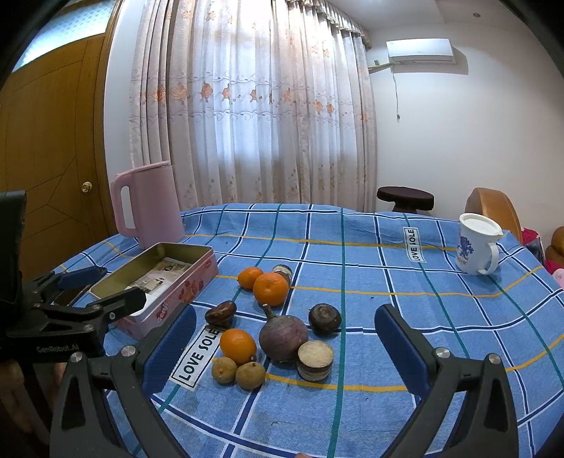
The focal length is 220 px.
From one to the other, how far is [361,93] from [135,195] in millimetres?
2429

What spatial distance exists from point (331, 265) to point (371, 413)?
0.892 feet

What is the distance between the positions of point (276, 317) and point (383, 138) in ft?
8.707

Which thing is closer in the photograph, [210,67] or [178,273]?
[178,273]

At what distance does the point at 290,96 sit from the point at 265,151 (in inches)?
18.37

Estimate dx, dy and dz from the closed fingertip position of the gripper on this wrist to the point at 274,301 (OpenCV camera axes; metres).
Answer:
(-0.014, 0.040, 0.145)

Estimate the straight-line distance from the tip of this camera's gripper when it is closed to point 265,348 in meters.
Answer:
0.097

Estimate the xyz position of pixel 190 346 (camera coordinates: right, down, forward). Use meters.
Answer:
(-0.110, 0.122, 0.217)

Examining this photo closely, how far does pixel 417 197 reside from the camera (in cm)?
174.5

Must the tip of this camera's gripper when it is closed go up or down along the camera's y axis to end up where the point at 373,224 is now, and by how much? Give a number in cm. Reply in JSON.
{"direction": "up", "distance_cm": 7.5}

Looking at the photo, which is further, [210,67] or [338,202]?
[338,202]

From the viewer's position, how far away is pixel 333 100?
1.642 metres

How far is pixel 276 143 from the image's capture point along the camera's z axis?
1428 millimetres

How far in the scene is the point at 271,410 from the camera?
5.77 inches

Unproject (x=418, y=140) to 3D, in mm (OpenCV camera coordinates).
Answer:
(1522, -1158, 1904)

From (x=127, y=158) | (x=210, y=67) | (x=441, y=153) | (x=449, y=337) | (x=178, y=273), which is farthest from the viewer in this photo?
(x=441, y=153)

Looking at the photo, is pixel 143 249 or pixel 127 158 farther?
pixel 127 158

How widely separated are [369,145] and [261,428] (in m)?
2.576

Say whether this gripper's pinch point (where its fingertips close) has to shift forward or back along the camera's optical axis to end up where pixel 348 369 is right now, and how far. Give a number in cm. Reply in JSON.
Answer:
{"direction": "forward", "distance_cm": 5.5}

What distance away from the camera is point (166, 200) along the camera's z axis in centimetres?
47.6

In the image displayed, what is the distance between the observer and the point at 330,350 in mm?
182

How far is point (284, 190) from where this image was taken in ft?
5.062

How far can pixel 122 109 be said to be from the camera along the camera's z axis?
2.292 ft

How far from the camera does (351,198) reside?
2152 mm

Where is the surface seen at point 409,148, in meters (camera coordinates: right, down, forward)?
(1.444, -1.087, 2.014)

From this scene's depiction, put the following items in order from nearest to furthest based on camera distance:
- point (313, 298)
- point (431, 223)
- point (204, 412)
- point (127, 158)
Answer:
1. point (204, 412)
2. point (313, 298)
3. point (431, 223)
4. point (127, 158)

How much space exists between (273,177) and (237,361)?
1.417m
